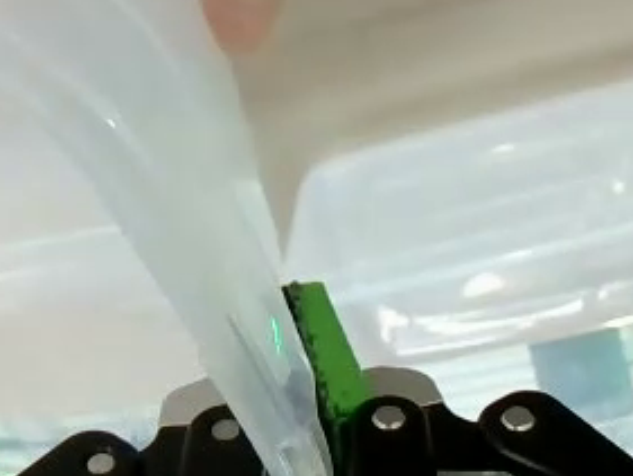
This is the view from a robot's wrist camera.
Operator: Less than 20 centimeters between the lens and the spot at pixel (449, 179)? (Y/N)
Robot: N
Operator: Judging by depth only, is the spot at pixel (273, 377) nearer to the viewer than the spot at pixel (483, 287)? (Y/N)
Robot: Y
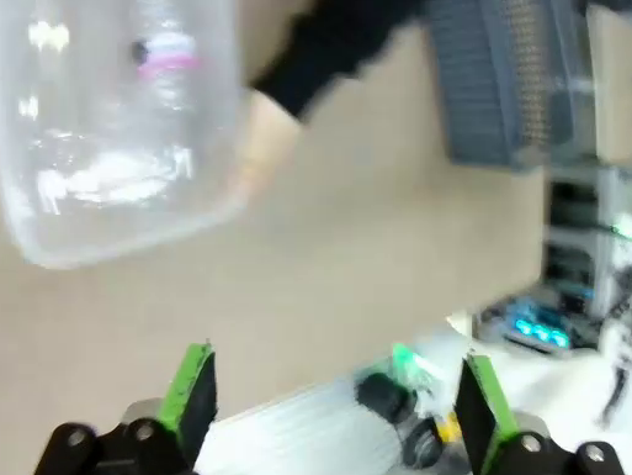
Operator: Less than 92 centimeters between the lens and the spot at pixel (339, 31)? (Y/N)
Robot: Y
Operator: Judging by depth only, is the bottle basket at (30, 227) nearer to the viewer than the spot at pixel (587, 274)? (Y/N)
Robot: Y
